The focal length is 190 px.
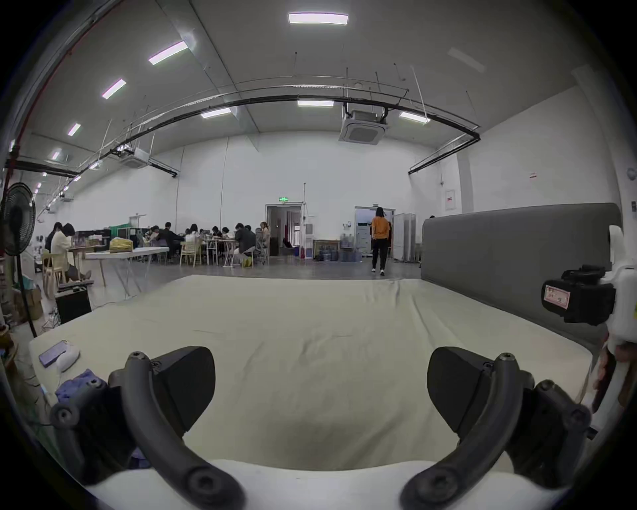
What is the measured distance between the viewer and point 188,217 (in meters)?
6.78

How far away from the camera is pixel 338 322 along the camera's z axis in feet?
2.27

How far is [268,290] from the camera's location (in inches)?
43.63

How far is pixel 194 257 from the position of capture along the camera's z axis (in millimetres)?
4618

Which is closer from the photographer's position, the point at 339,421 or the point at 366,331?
the point at 339,421

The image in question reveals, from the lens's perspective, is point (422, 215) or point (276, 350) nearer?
point (276, 350)

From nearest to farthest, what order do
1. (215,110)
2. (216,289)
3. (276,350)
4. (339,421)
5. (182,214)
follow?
(339,421)
(276,350)
(216,289)
(215,110)
(182,214)

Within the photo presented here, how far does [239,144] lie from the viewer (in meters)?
6.64

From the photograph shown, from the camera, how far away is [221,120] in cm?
529.8

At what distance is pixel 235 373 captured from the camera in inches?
14.53

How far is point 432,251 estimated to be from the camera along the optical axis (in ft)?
4.21

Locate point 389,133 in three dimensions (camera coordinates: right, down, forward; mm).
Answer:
(2946, -5092, 6480)

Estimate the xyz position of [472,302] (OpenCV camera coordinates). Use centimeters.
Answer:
(83.2, 25.6, 78.1)

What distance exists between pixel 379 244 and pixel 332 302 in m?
3.80

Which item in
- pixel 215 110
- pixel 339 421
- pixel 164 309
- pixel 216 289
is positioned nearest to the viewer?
pixel 339 421

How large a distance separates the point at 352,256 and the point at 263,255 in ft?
9.83

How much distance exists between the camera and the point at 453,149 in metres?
4.20

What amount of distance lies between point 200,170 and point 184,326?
858.4cm

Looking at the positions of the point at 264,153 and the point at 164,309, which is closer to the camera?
the point at 164,309

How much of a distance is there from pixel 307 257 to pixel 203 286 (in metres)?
5.91

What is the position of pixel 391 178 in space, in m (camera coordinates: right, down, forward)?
(3.050, -3.201, 7.088)

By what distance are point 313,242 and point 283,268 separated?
214.5 cm

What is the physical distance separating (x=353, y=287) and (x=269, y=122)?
24.350 ft
